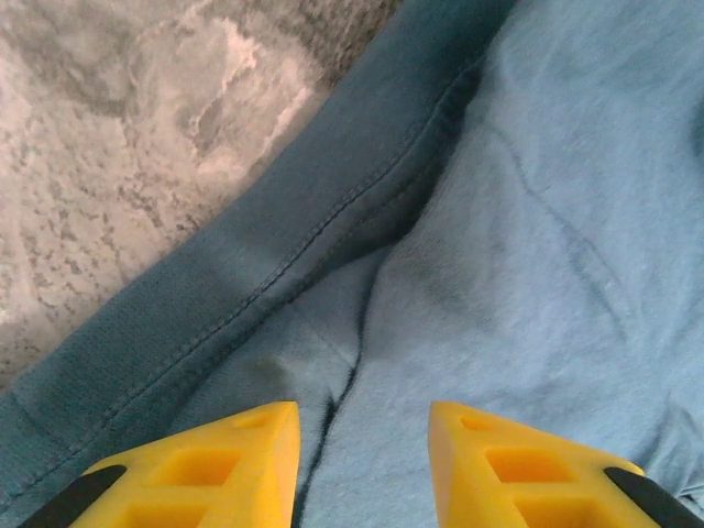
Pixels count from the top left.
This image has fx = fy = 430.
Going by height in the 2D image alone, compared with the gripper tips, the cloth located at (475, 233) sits higher.
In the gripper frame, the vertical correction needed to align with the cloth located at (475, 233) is 1.3 in up.
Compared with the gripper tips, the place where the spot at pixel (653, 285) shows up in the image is higher.
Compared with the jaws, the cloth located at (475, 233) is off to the right.
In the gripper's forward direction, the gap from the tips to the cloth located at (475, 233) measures 1.2 in.
